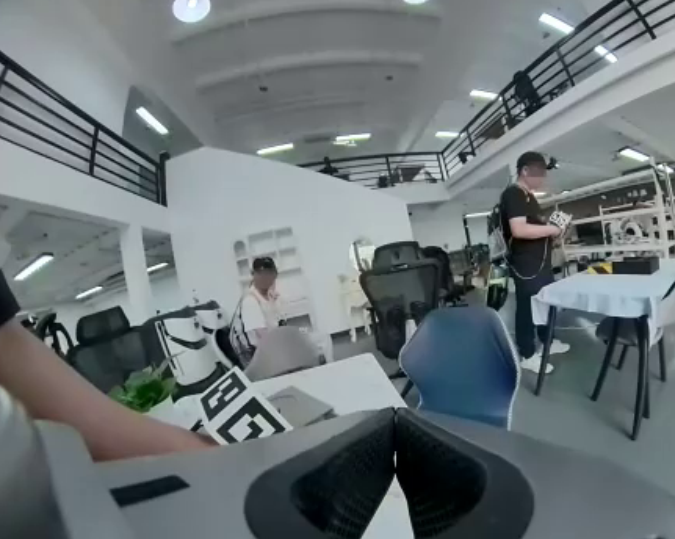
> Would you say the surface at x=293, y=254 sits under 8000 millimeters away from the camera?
yes
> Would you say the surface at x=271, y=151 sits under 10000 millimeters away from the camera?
yes
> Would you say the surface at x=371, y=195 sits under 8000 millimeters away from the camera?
yes
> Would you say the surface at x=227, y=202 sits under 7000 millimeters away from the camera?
yes
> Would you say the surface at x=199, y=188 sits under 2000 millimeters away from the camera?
no
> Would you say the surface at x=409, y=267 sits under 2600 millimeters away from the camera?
yes
